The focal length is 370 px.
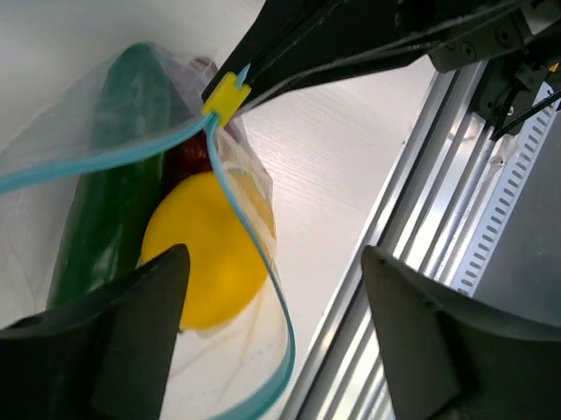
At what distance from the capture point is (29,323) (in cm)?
7.3

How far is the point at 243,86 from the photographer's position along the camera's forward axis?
115 millimetres

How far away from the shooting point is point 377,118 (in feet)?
1.107

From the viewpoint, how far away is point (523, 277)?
44.3 centimetres

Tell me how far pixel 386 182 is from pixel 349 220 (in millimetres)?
53

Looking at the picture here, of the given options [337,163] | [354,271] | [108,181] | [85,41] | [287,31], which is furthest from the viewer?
[354,271]

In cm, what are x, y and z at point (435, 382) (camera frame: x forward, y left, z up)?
(8.2, -3.5, -3.9)

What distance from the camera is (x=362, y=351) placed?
1.246 feet

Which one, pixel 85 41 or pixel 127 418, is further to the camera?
pixel 85 41

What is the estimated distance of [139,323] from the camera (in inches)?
3.87

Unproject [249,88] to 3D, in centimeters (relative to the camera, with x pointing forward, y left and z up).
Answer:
(11.5, 1.0, 3.8)

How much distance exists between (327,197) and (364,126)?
0.072 m

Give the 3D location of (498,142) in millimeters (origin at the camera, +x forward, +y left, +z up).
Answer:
(391, -234, 73)

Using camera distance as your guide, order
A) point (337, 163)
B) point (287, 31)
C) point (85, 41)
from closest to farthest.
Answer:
point (287, 31)
point (85, 41)
point (337, 163)

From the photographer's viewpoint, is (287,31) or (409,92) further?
(409,92)

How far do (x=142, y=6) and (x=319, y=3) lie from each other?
0.701ft

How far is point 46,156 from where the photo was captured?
0.810ft

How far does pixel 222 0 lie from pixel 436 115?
0.744 feet

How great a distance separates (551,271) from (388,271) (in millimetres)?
459

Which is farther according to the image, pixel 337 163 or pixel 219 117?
pixel 337 163

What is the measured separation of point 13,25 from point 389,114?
11.52 inches

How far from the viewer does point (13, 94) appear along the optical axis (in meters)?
0.241

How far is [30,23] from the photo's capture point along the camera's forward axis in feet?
0.778
